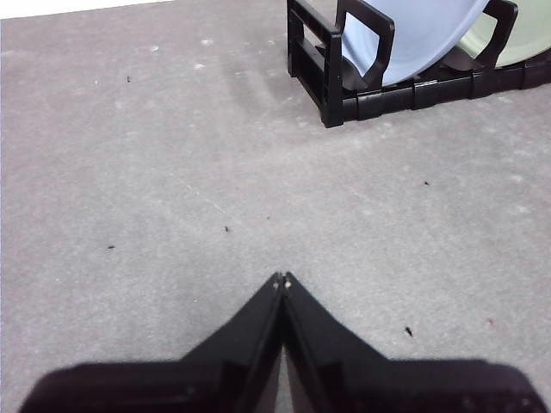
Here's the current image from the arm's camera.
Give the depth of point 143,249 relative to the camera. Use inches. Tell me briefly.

Its depth is about 9.6 inches.

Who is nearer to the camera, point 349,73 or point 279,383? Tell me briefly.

Closer: point 279,383

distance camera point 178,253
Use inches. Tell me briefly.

Looks like 9.5 inches.

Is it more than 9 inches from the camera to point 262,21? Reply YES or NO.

YES

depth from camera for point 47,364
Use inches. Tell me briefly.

I'd say 7.6 inches.

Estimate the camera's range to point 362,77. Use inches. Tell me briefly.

Somewhere near 13.9 inches.

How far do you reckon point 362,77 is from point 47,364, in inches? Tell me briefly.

My estimate is 12.4 inches.

